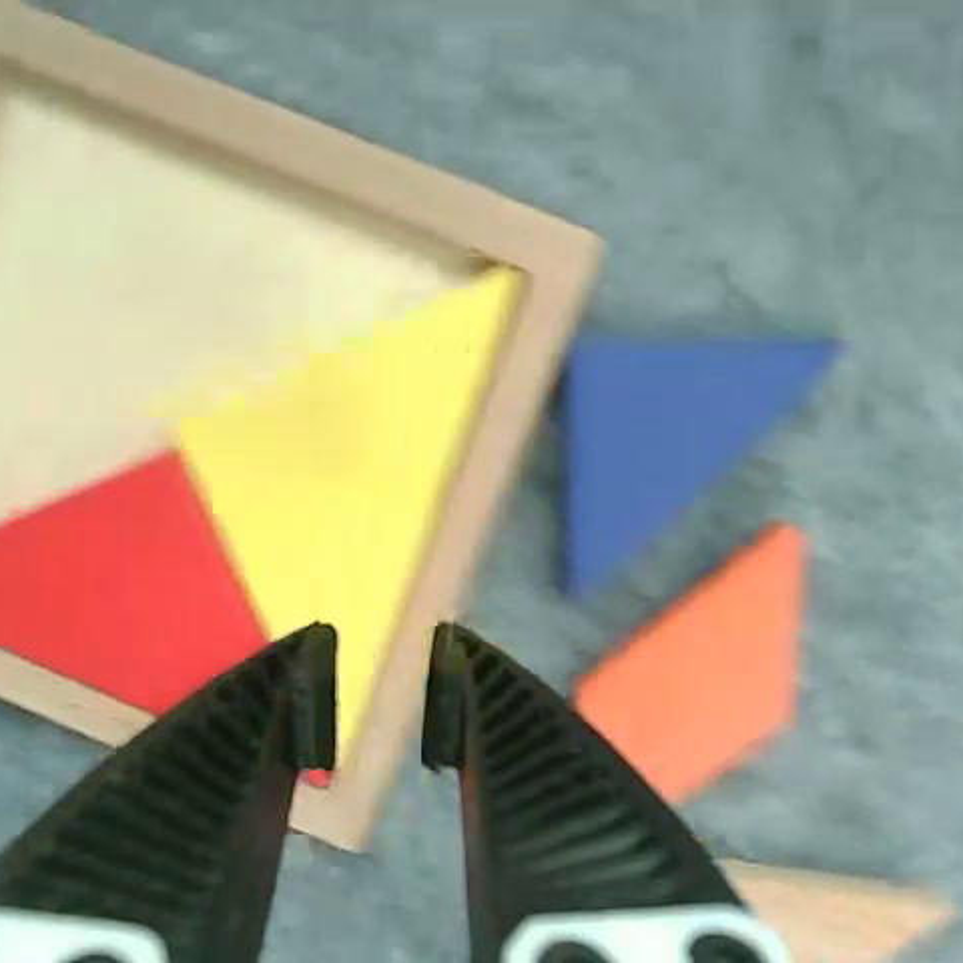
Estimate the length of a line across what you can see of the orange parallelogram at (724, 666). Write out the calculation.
True span: about 2.9 cm
Edge pixels: (674, 602), (777, 733)
Span in pixels = sqrt((777 - 674)^2 + (733 - 602)^2) = 167 px
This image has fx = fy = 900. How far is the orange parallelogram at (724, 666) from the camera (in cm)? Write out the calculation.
Distance = focal length * true span / span in pixels = 900 * 2.9 / 167 = 15.6 cm
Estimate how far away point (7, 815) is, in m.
0.185
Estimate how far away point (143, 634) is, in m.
0.169
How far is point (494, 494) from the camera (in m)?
0.161
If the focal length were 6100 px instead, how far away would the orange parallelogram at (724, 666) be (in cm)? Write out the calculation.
Distance = focal length * true span / span in pixels = 6100 * 2.9 / 167 = 105.9 cm
